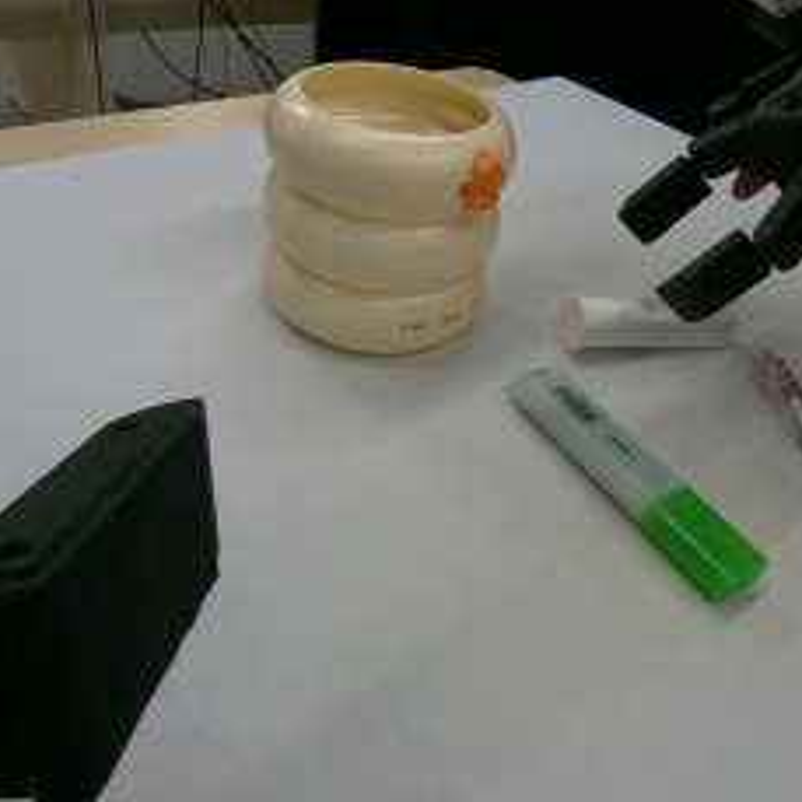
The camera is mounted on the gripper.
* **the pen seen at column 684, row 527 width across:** 2 cm
